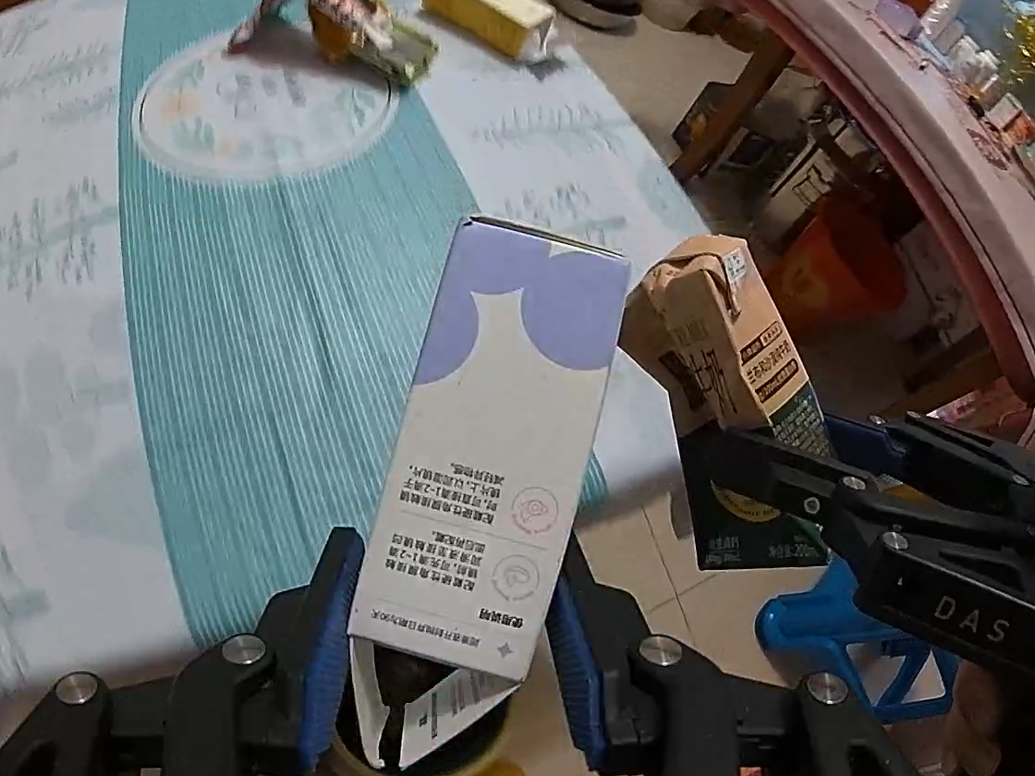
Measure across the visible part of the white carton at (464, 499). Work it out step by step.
Real size ≈ 3.3 cm
Edge pixels: (386, 478), (571, 528)
Size in pixels = √((571 − 386)² + (528 − 478)²) = 192 px
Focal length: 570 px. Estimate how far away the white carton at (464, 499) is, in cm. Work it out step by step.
Depth = focal length × real size / size in pixels = 570 × 3.3 / 192 = 9.8 cm
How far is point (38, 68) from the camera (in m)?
0.337
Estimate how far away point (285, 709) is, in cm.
6.9
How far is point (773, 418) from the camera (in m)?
0.145
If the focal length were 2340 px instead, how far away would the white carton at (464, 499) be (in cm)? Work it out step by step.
Depth = focal length × real size / size in pixels = 2340 × 3.3 / 192 = 40.2 cm
